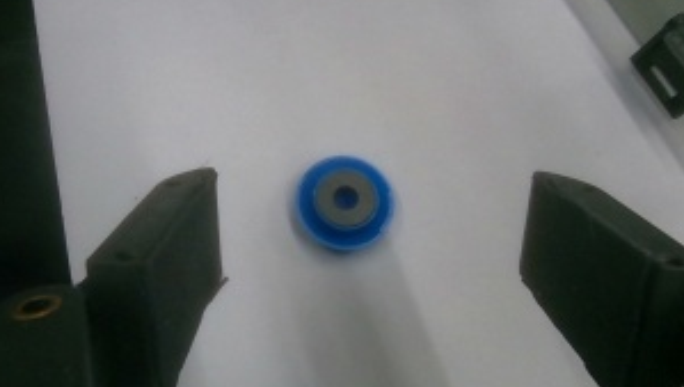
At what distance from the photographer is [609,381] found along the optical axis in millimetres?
74

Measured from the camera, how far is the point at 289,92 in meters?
0.17

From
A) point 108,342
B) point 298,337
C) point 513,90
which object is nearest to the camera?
point 108,342

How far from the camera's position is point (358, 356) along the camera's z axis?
140 mm

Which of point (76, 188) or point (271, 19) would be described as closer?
point (76, 188)

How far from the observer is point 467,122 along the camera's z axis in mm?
169

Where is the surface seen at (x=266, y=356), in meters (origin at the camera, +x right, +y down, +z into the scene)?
(-0.021, 0.044, 0.137)

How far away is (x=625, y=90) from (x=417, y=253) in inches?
3.99

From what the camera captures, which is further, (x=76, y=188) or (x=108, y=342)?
(x=76, y=188)

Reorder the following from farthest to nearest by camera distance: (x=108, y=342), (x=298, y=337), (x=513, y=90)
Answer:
1. (x=513, y=90)
2. (x=298, y=337)
3. (x=108, y=342)

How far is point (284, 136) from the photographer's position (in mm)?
161

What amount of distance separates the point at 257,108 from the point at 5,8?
10.90 inches

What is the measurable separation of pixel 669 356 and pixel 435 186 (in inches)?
3.73

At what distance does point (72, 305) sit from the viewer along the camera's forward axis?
0.06 m

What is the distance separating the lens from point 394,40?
178 millimetres

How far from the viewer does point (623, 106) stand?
17.8 cm

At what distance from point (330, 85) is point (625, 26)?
0.385 ft

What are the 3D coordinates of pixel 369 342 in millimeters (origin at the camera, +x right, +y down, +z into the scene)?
(7, 41, 141)

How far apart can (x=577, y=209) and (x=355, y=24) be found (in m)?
0.12

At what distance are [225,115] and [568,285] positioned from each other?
11.6 cm

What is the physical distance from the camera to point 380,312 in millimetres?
144

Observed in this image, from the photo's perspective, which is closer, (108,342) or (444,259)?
(108,342)

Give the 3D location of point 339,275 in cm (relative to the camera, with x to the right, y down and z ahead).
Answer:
(-0.1, 2.4, 14.7)
